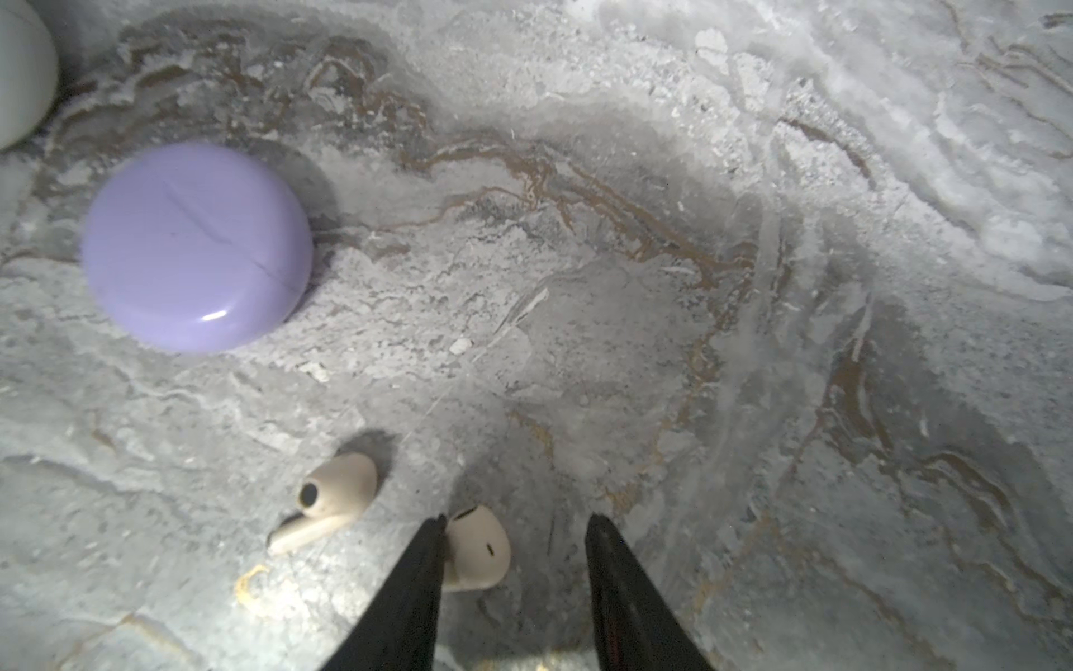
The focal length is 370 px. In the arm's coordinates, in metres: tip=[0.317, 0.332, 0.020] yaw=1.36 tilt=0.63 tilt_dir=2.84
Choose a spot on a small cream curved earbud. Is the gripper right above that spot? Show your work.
Small cream curved earbud: at (478, 546)
Going straight down, the gripper lands at: (510, 525)
Error right in the image: about -0.009 m
Error up in the image: about -0.002 m
Image right, in the arm's axes = (cos(yaw), sin(yaw)) = (cos(1.36), sin(1.36)) = (0.209, 0.978)
Image up, in the arm's axes = (-sin(yaw), cos(yaw)) = (-0.978, 0.209)
Move = error right * image right + error up * image up = -0.009 * (0.209, 0.978) + (-0.002) * (-0.978, 0.209) = (0.000, -0.009) m
Target = tip + move = (0.317, 0.332) + (0.000, -0.009) = (0.317, 0.323) m
Distance to move = sqrt(0.000^2 + (-0.009)^2) = 0.009 m
Lined up (within 0.02 m)? 0.009 < 0.02, so yes
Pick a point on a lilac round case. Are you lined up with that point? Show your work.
Lilac round case: at (195, 236)
Going straight down, the gripper lands at: (510, 525)
Error right in the image: about -0.076 m
Error up in the image: about 0.069 m
Image right, in the arm's axes = (cos(yaw), sin(yaw)) = (cos(1.36), sin(1.36)) = (0.209, 0.978)
Image up, in the arm's axes = (-sin(yaw), cos(yaw)) = (-0.978, 0.209)
Move = error right * image right + error up * image up = -0.076 * (0.209, 0.978) + 0.069 * (-0.978, 0.209) = (-0.083, -0.060) m
Target = tip + move = (0.317, 0.332) + (-0.083, -0.060) = (0.234, 0.272) m
Distance to move = sqrt((-0.083)^2 + (-0.060)^2) = 0.102 m
Lined up (within 0.02 m)? 0.102 >= 0.02, so no
